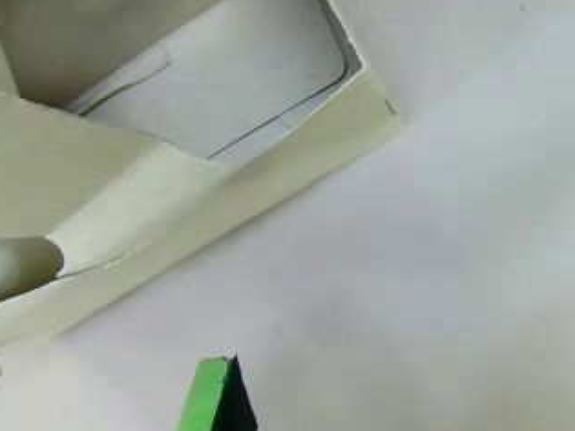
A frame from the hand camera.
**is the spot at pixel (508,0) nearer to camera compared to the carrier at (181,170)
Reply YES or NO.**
NO

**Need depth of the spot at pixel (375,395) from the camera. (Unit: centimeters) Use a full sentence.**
From the viewpoint of this photo, the spot at pixel (375,395) is 23.8 cm away.

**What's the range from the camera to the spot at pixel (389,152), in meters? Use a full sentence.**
Along the camera's viewing axis, the spot at pixel (389,152) is 0.239 m out.

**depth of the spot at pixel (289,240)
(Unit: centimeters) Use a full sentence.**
The z-distance from the camera to the spot at pixel (289,240) is 24.9 cm.

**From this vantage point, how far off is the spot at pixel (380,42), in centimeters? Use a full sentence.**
The spot at pixel (380,42) has a depth from the camera of 24.1 cm.

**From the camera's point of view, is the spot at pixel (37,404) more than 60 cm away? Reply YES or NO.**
NO

